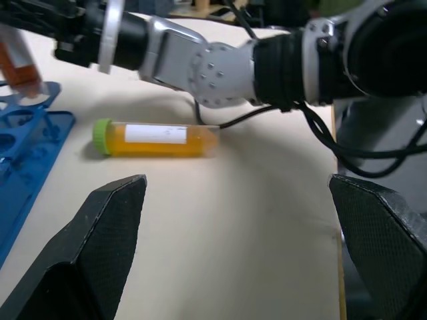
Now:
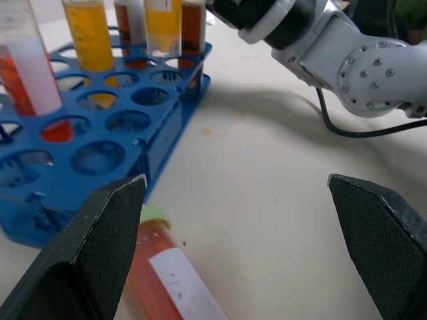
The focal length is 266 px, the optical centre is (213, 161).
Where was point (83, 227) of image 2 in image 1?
on the gripper
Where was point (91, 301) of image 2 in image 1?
on the gripper
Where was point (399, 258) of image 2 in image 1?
on the gripper
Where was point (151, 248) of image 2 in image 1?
out of view
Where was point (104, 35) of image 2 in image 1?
out of view
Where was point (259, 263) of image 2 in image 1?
out of view
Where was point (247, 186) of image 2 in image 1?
hidden
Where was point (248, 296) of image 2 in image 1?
out of view
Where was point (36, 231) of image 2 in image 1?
out of view
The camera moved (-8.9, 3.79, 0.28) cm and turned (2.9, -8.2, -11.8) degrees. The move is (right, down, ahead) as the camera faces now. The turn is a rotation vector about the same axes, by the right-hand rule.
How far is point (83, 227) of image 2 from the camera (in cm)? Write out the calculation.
Match in image 1: it moves with the camera, so can't triangulate
Depth by eye ≈ 6.2 cm
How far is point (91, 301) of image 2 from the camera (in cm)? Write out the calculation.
Match in image 1: it moves with the camera, so can't triangulate
Depth by eye ≈ 6.1 cm
